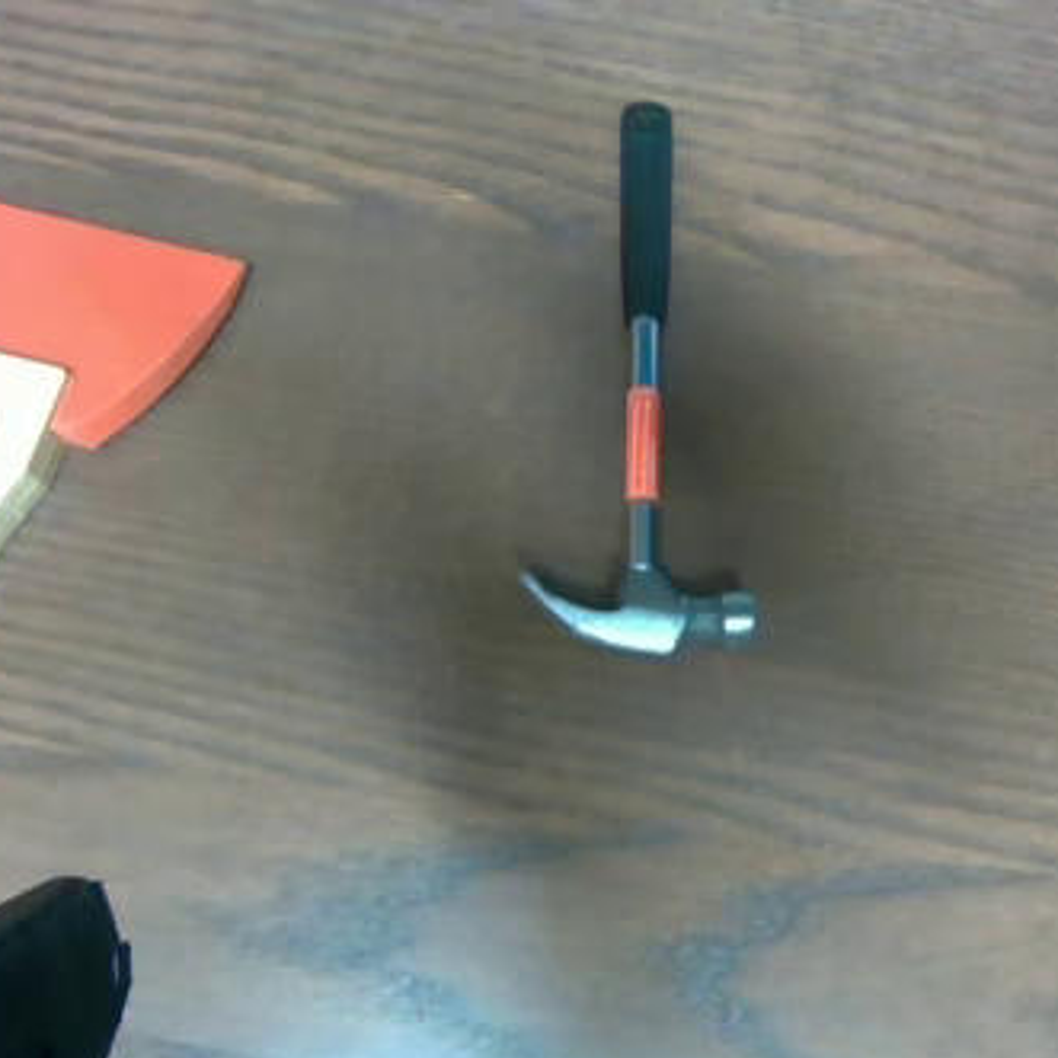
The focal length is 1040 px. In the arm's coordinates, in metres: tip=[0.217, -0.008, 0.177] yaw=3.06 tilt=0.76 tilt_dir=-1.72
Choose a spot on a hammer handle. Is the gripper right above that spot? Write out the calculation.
Hammer handle: at (644, 123)
Where the gripper would land: (575, 916)
Error right in the image ≈ 0.017 m
Error up in the image ≈ 0.247 m
Image right, in the arm's axes = (cos(yaw), sin(yaw)) = (cos(3.06), sin(3.06)) = (-0.997, 0.082)
Image up, in the arm's axes = (-sin(yaw), cos(yaw)) = (-0.082, -0.997)
Move = error right × image right + error up × image up = 0.017 × (-0.997, 0.082) + 0.247 × (-0.082, -0.997) = (-0.037, -0.245) m
New position = tip + move = (0.217, -0.008) + (-0.037, -0.245) = (0.180, -0.253) m
Distance to move = √((-0.037)² + (-0.245)²) = 0.248 m
Lined up (within 0.02 m)? 0.248 ≥ 0.02, so no
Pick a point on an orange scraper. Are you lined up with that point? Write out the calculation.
Orange scraper: at (68, 314)
Where the gripper would land: (575, 916)
Error right in the image ≈ -0.154 m
Error up in the image ≈ 0.167 m
Image right, in the arm's axes = (cos(yaw), sin(yaw)) = (cos(3.06), sin(3.06)) = (-0.997, 0.082)
Image up, in the arm's axes = (-sin(yaw), cos(yaw)) = (-0.082, -0.997)
Move = error right × image right + error up × image up = -0.154 × (-0.997, 0.082) + 0.167 × (-0.082, -0.997) = (0.140, -0.179) m
New position = tip + move = (0.217, -0.008) + (0.140, -0.179) = (0.357, -0.187) m
Distance to move = √(0.140² + (-0.179)²) = 0.227 m
Lined up (within 0.02 m)? 0.227 ≥ 0.02, so no
